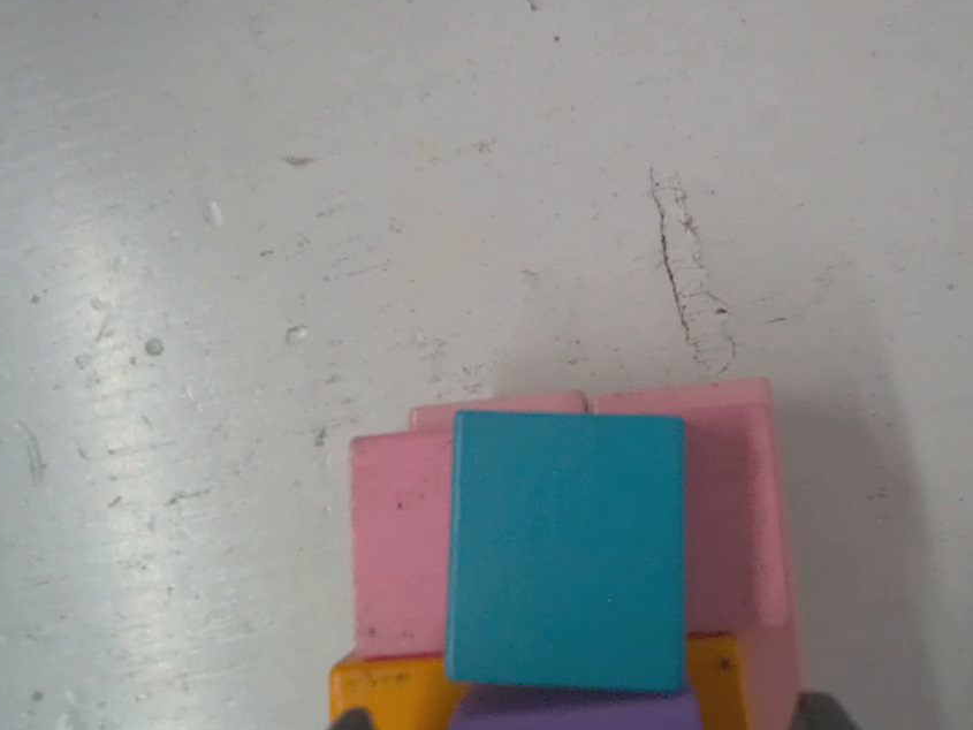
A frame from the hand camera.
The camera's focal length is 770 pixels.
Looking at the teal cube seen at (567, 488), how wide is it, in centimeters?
2.9 centimeters.
